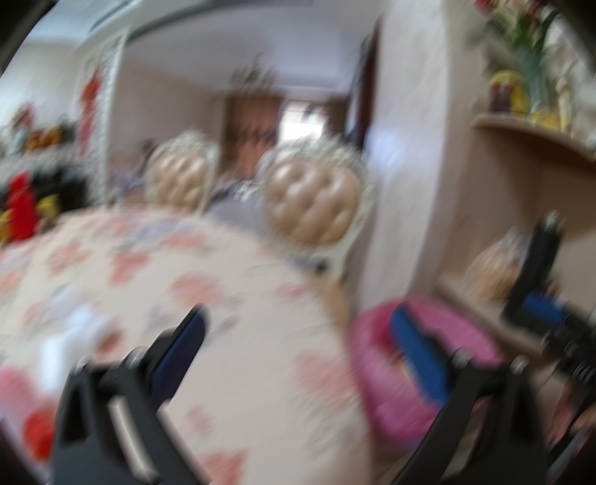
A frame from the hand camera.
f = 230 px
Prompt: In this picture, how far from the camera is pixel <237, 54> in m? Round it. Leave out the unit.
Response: 2.65

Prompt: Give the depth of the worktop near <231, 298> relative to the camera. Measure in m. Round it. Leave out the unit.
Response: 0.35

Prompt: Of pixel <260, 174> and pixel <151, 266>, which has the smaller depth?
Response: pixel <151, 266>

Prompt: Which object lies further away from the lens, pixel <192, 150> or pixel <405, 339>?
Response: pixel <192, 150>

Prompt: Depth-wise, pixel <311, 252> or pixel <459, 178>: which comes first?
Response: pixel <459, 178>

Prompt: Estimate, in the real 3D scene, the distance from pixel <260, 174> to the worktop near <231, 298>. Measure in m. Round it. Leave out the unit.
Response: 0.77

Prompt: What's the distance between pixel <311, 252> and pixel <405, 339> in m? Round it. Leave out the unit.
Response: 0.96

